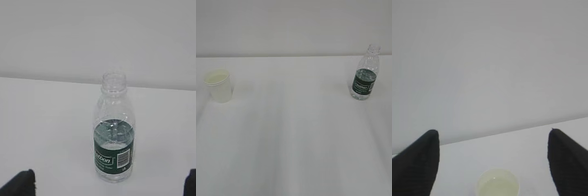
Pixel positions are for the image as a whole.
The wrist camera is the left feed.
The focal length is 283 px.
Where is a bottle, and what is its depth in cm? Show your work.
Position in the image: (113, 129)
Edges: (93, 127), (135, 127)
Apparent size = 135 − 93 = 42 px
True size ≈ 5.6 cm
Distance from the camera = focal length × true size / apparent size = 283 × 5.6 / 42 = 37.7 cm
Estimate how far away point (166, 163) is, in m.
0.464
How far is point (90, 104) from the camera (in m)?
0.585
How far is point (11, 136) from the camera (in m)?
0.517
